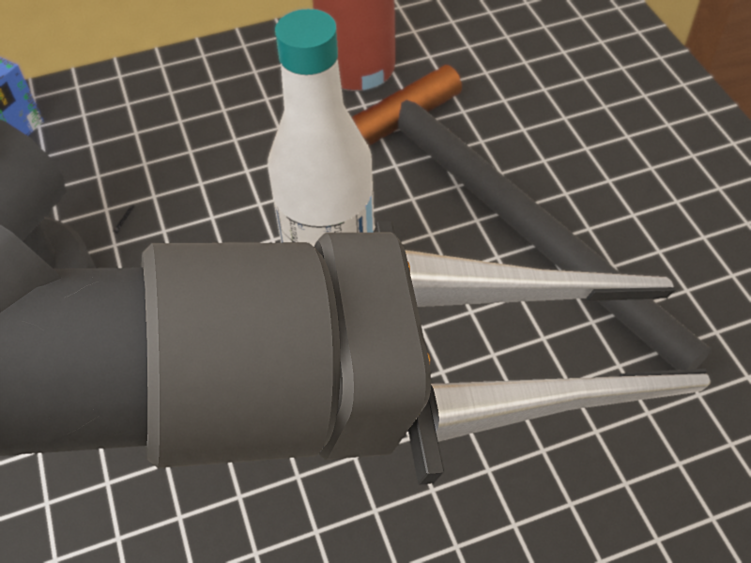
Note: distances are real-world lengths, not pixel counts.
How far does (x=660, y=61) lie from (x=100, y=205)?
482 millimetres

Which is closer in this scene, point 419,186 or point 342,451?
point 342,451

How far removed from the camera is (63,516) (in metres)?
0.524

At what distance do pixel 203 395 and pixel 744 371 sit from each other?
43.6 cm

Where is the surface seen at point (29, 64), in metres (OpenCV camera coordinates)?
(-0.711, -0.447, 1.793)

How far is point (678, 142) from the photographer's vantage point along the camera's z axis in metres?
0.695

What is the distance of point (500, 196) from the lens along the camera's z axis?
0.635 meters

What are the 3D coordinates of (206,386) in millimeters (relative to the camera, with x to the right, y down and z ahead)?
(-48, 30, 248)

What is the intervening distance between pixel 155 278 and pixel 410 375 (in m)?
0.081

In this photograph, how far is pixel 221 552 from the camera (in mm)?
509

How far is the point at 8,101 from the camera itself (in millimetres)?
682

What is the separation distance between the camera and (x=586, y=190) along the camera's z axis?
66.7cm

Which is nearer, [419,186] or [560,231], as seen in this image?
[560,231]

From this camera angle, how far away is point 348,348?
0.859 ft

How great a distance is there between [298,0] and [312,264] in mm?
1743

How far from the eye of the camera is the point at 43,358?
24.2cm

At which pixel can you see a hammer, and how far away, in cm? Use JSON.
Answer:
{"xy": [519, 207], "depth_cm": 62.7}

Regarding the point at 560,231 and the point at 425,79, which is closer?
the point at 560,231
